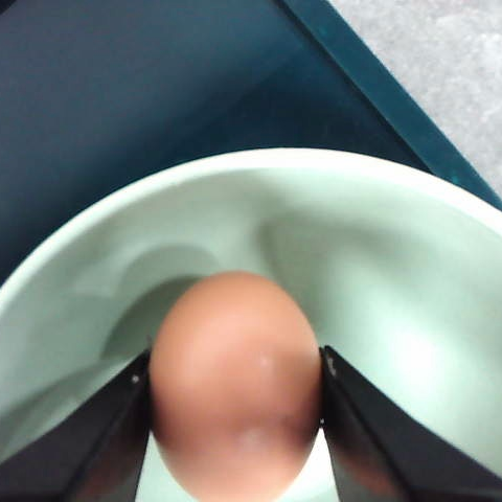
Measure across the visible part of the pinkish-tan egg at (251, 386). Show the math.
Physical size: about 3.7 cm
Endpoints: (151, 386), (320, 386)
Apparent size = 320 - 151 = 169 px
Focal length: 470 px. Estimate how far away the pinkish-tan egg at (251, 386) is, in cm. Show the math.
Distance = focal length * physical size / apparent size = 470 * 3.7 / 169 = 10.3 cm
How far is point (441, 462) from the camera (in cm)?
7.6
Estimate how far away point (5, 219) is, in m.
0.142
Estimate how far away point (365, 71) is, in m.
0.139
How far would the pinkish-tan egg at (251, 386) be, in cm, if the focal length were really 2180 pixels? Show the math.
Distance = focal length * physical size / apparent size = 2180 * 3.7 / 169 = 47.7 cm
